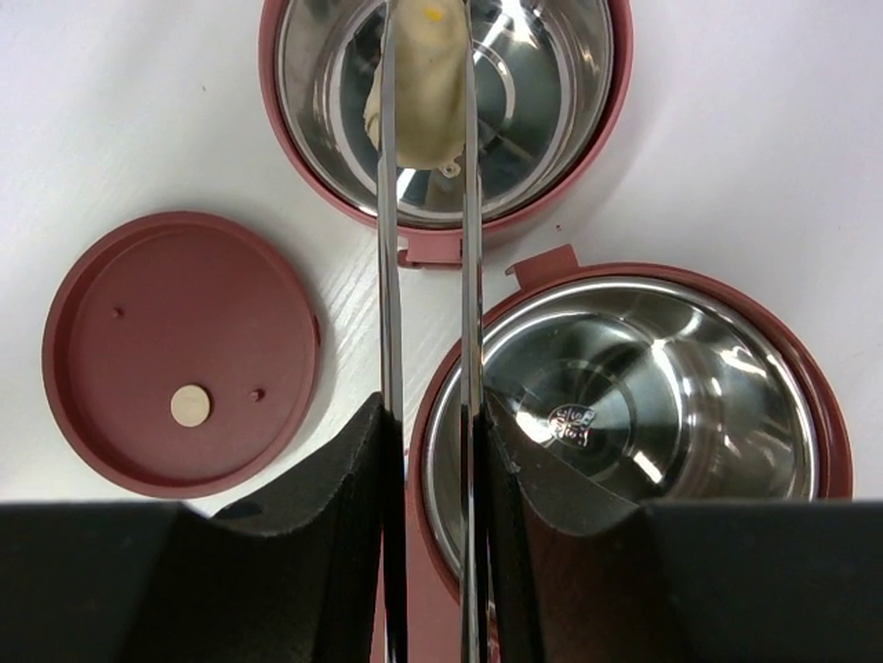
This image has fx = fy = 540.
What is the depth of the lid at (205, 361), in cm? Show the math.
Real span ≈ 14.2 cm
Edges: (47, 321), (312, 388)
Span in the image = √((312 − 47)² + (388 − 321)²) = 273 px
Distance = focal length × real span / span in the image = 540 × 14.2 / 273 = 28.1 cm
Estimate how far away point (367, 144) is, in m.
0.263
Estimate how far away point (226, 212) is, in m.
0.278
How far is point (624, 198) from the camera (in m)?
0.263
